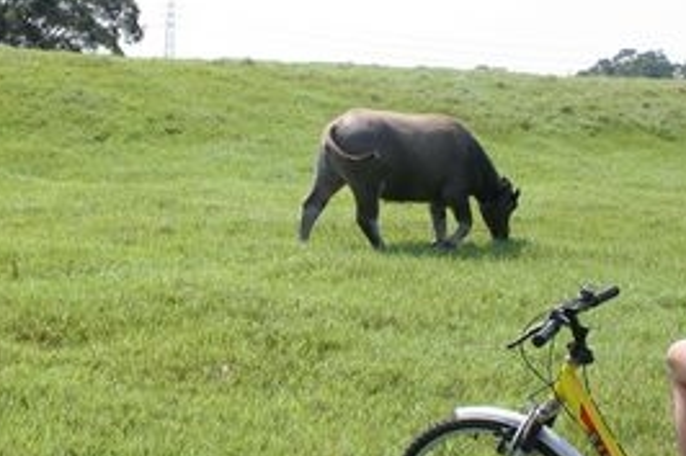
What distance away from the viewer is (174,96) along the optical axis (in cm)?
3184

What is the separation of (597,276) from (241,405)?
24.0ft

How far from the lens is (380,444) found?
6811 millimetres

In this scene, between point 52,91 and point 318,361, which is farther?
point 52,91

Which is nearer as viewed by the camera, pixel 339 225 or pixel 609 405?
pixel 609 405

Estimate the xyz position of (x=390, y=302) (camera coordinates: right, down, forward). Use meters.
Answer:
(0.47, 0.73, 10.84)

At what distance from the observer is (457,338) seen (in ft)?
31.6

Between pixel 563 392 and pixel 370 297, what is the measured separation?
617 centimetres

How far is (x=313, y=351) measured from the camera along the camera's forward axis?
879 centimetres

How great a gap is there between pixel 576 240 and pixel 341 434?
1057cm

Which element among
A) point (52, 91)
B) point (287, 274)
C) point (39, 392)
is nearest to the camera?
point (39, 392)

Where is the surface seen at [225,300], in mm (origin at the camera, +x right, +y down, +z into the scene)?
(-1094, 665, 10197)

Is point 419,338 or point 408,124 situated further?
point 408,124

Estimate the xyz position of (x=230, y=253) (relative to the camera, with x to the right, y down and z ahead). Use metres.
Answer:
(-1.38, 0.31, 13.39)

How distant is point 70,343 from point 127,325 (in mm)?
591

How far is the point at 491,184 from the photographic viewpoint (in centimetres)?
1624

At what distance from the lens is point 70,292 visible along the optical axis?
33.7ft

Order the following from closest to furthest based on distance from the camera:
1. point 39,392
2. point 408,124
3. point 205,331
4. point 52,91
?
point 39,392, point 205,331, point 408,124, point 52,91

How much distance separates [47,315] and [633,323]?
18.2 ft

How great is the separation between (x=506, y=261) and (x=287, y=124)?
17032mm

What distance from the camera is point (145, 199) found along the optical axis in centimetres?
1852

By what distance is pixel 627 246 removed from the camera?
16303 millimetres

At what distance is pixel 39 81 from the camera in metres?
30.7
